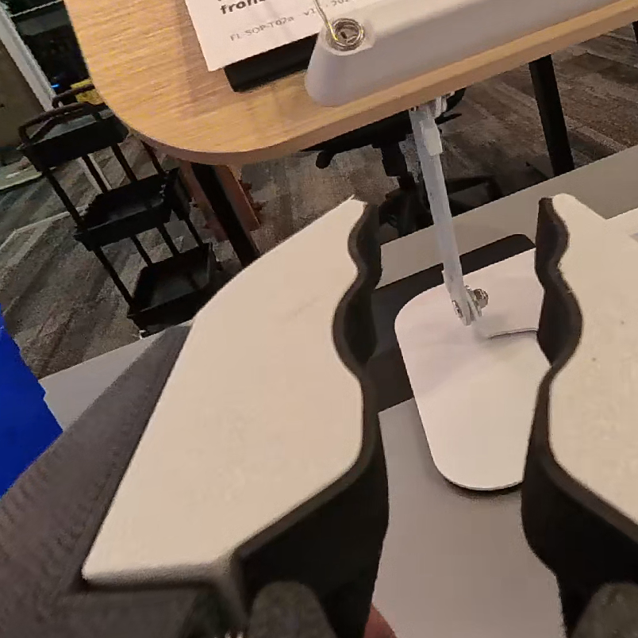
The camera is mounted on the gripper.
How much distance separates the camera from point (136,5)?
[a] 0.353 m [b] 0.557 m [c] 0.224 m
Answer:
[c]
Along the viewing direction, how far away is point (583,441)?
[a] 0.071 m [b] 0.151 m [c] 0.323 m
Answer:
[a]
Which one's further back, point (282,145) or point (313,532)?
[a] point (313,532) [b] point (282,145)
Answer:
[b]
depth from camera for point (572,626)
[a] 0.197 m [b] 0.361 m
Answer:
[a]
